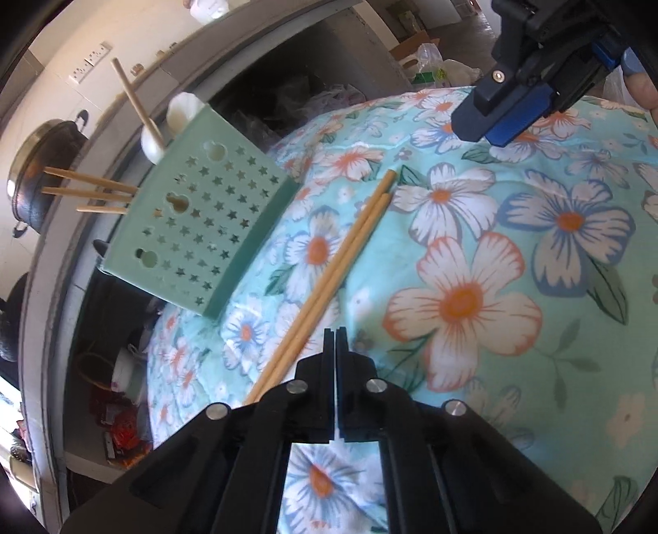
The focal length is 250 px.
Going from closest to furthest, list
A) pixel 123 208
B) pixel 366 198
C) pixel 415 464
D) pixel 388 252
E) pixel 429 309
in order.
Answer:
1. pixel 415 464
2. pixel 429 309
3. pixel 388 252
4. pixel 366 198
5. pixel 123 208

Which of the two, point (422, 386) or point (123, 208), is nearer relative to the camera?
point (422, 386)

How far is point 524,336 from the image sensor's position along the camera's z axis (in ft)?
0.225

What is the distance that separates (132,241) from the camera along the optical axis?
169mm

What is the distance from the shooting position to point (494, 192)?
0.104 meters

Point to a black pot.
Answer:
(39, 181)

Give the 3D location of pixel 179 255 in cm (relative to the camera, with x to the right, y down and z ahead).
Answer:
(-13.7, -2.0, 20.3)

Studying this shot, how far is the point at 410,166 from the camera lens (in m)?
0.162

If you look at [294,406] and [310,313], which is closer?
[294,406]

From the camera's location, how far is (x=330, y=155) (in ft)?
0.770

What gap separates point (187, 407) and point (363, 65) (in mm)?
719

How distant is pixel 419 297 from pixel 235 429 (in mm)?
92

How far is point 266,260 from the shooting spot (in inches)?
7.84

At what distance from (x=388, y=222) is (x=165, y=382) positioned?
305mm

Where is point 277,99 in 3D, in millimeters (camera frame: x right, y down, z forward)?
(-143, -492, 565)

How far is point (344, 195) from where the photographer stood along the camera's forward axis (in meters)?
0.185

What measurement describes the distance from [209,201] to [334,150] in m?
0.135

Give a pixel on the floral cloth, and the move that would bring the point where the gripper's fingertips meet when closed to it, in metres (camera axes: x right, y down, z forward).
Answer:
(473, 255), offset (0.064, -0.044, -0.031)

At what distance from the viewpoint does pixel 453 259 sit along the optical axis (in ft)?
0.349

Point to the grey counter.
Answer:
(234, 64)
